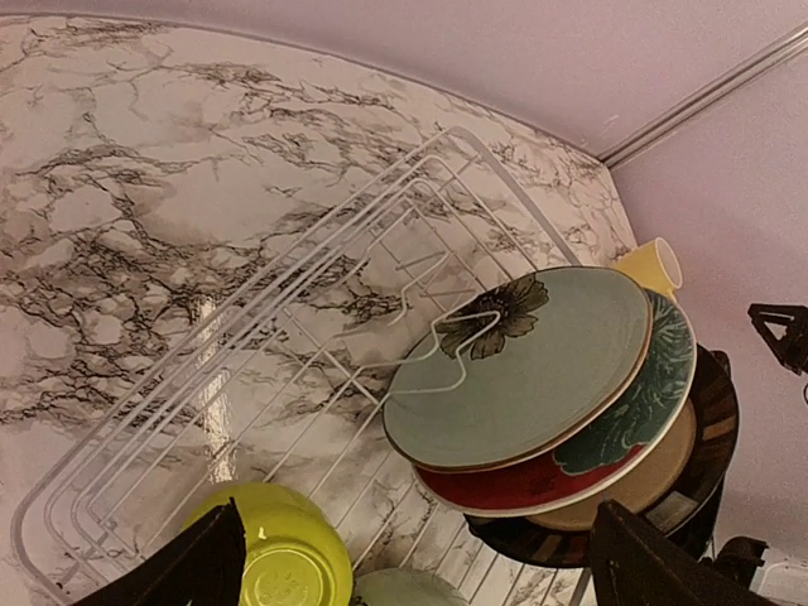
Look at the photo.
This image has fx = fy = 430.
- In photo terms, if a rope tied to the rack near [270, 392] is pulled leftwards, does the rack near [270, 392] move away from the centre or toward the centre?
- away from the centre
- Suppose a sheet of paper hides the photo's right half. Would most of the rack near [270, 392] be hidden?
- no
